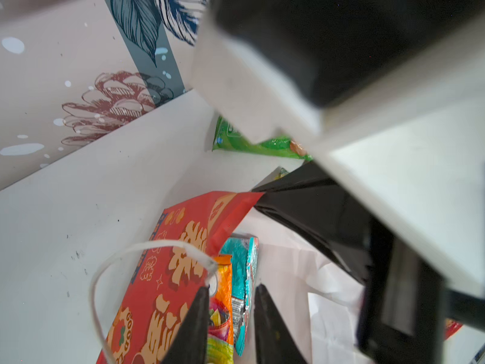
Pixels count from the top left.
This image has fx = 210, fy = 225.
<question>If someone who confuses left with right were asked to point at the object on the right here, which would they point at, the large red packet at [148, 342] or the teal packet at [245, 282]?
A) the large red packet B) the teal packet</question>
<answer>A) the large red packet</answer>
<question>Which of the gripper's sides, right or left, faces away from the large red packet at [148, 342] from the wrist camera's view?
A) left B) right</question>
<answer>B) right</answer>
